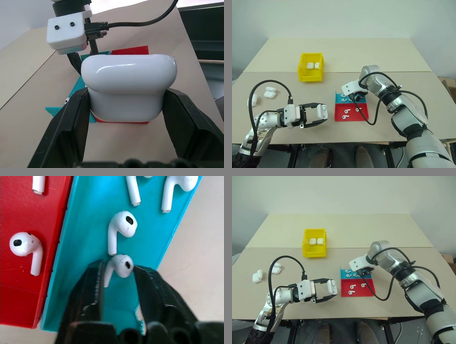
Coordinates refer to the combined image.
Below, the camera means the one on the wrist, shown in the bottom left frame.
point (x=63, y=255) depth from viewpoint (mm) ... 88
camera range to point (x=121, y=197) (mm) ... 92
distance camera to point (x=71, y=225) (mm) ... 83
